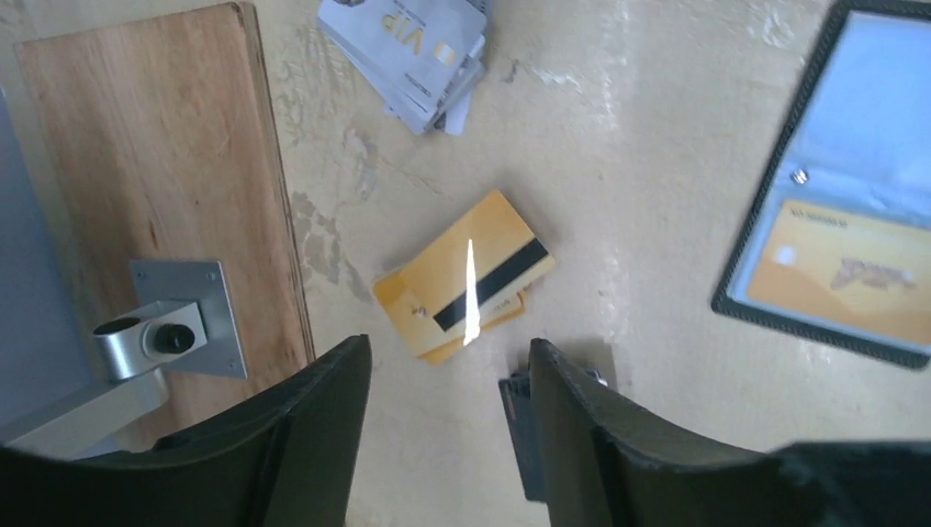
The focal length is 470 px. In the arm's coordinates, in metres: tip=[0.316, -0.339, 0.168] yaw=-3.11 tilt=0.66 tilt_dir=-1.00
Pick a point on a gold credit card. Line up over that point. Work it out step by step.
Gold credit card: pixel (842, 271)
Going straight down, the gripper lands at: (541, 251)
Offset right in the image ≈ 0.148 m
Offset up in the image ≈ 0.000 m
Image right, in the arm's axes = (cos(yaw), sin(yaw)) = (cos(-3.11), sin(-3.11)) = (-1.000, -0.032)
Image up, in the arm's axes = (-sin(yaw), cos(yaw)) = (0.032, -1.000)
Move = offset right × image right + offset up × image up = 0.148 × (-1.000, -0.032) + 0.000 × (0.032, -1.000) = (-0.148, -0.005) m
Goal = tip + move = (0.316, -0.339) + (-0.148, -0.005) = (0.168, -0.344) m
Distance to move = √((-0.148)² + (-0.005)²) = 0.148 m
Lined up to begin with (within 0.02 m)? 0.148 ≥ 0.02, so no
